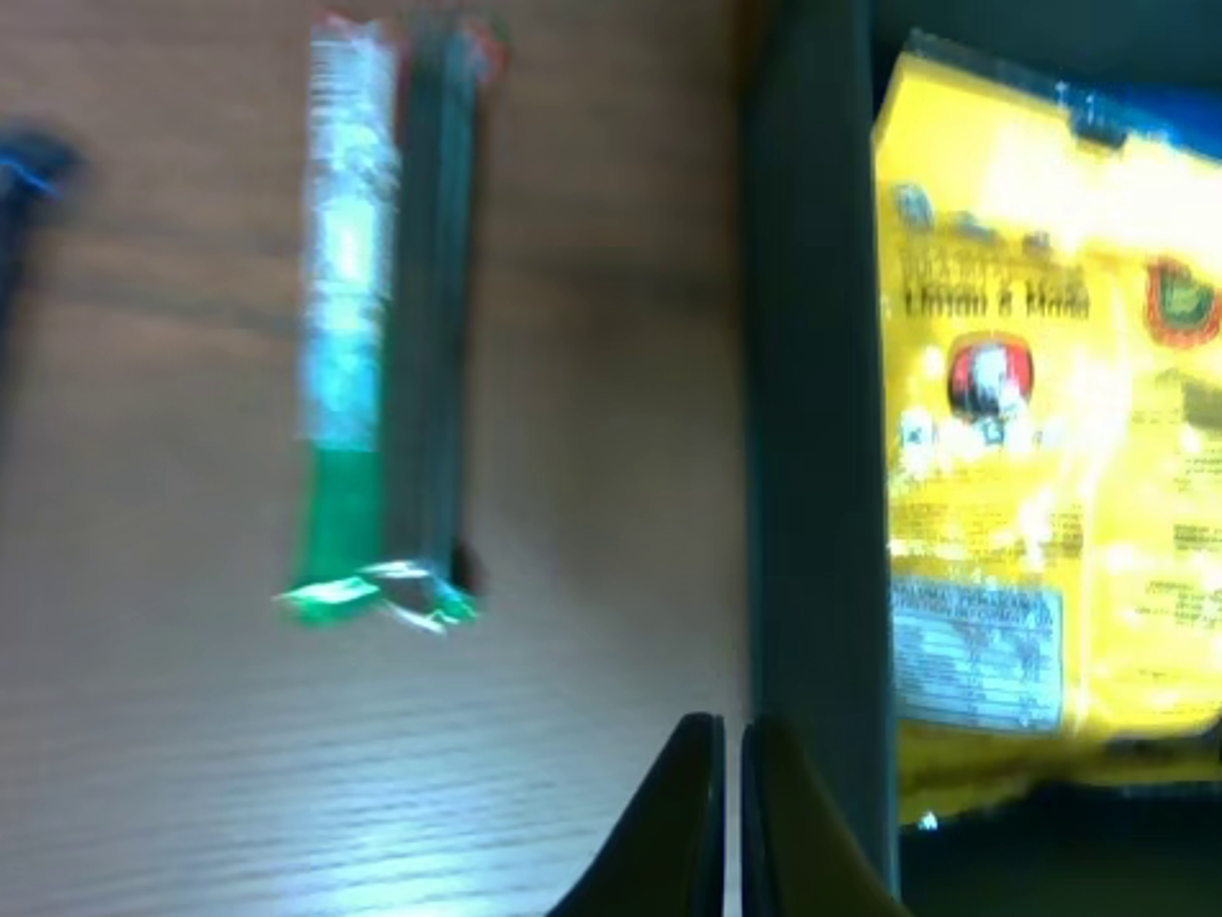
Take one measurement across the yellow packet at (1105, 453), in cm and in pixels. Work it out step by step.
Real size ≈ 15.7 cm
Opposite edges: (1096, 139), (1115, 781)
Apparent size = √((1115 − 1096)² + (781 − 139)²) = 642 px
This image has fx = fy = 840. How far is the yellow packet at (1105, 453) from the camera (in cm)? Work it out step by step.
Distance from the camera = focal length × real size ÷ apparent size = 840 × 15.7 ÷ 642 = 20.5 cm
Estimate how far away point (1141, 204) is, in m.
0.207
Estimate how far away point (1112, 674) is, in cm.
18.7
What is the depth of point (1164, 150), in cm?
20.7
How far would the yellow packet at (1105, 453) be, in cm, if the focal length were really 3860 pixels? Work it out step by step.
Distance from the camera = focal length × real size ÷ apparent size = 3860 × 15.7 ÷ 642 = 94.4 cm
